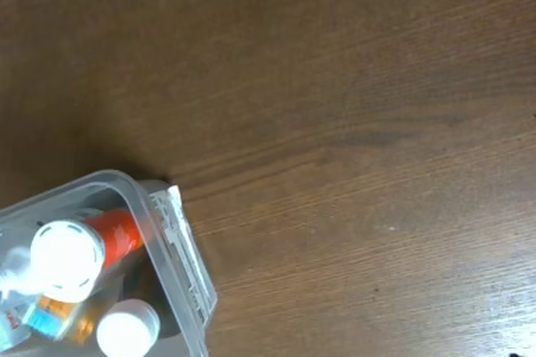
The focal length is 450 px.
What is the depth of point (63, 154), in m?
0.349
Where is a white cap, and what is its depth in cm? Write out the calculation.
Pixel: (129, 328)
Edge pixels: (107, 354), (150, 306)
Apparent span = √((150 - 107)² + (354 - 306)²) = 64 px
Real span ≈ 3.4 cm
Depth = focal length × real span / apparent span = 450 × 3.4 / 64 = 23.9 cm
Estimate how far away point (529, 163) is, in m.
0.306
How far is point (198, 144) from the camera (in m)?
0.334
